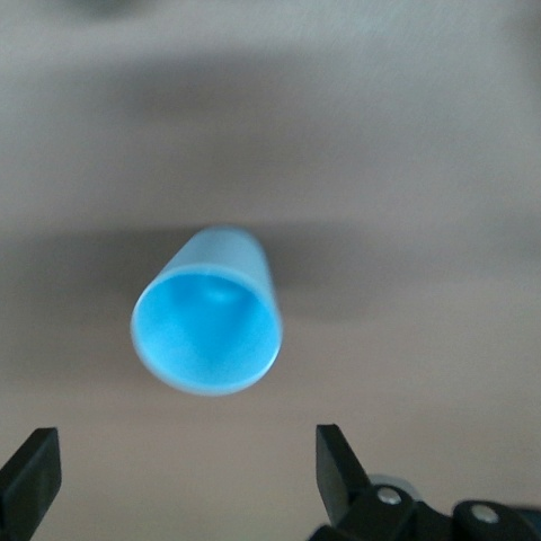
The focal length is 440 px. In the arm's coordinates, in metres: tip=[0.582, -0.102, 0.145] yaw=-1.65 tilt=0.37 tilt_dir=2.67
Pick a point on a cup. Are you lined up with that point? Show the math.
Cup: pixel (206, 329)
Spot straight below the gripper: (232, 263)
Gap right in the picture ≈ -0.013 m
Gap up in the picture ≈ -0.031 m
Picture right, in the arm's axes = (cos(yaw), sin(yaw)) = (cos(-1.65), sin(-1.65)) = (-0.079, -0.997)
Picture up, in the arm's axes = (-sin(yaw), cos(yaw)) = (0.997, -0.079)
Move = gap right × picture right + gap up × picture up = -0.013 × (-0.079, -0.997) + (-0.031) × (0.997, -0.079) = (-0.030, 0.015) m
New position = tip + move = (0.582, -0.102) + (-0.030, 0.015) = (0.552, -0.087) m
Length of the move = √((-0.030)² + 0.015²) = 0.034 m
Lined up (within 0.02 m)? 0.034 ≥ 0.02, so no
